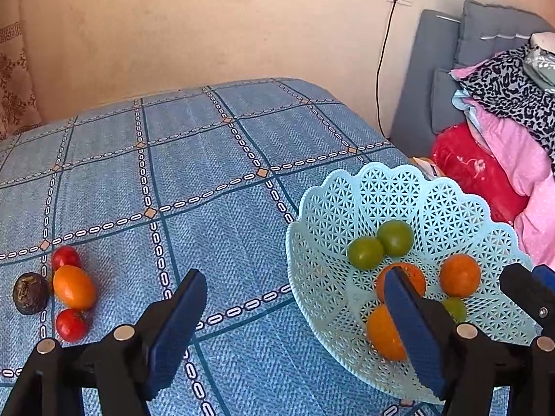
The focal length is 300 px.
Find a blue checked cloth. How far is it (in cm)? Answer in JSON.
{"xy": [157, 187], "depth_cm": 29.5}
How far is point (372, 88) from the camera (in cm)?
140.2
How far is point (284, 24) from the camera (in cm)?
102.1
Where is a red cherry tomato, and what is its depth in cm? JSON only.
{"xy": [71, 325], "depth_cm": 15.9}
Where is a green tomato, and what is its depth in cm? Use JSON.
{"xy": [366, 253], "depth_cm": 23.2}
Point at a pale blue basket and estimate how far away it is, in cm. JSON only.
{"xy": [334, 294], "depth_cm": 21.5}
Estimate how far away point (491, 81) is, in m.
1.11
